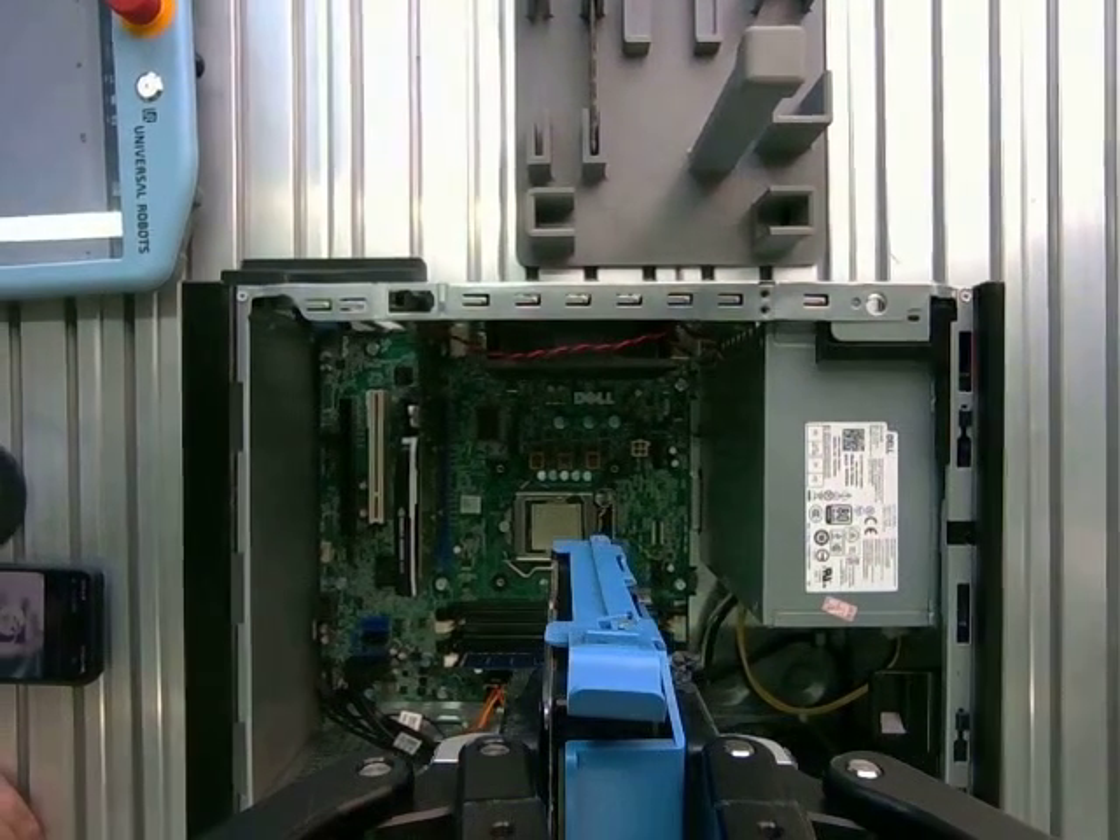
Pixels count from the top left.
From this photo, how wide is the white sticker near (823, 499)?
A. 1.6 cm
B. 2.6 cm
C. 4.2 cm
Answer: C
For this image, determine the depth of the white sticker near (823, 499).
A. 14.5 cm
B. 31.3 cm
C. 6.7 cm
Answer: B
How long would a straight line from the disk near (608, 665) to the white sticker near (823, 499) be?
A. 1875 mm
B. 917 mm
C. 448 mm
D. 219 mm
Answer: D
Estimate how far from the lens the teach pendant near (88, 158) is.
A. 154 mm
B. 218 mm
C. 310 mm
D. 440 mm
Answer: D
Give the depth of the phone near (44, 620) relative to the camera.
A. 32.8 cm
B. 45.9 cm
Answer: B
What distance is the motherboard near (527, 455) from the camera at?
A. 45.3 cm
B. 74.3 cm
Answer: A
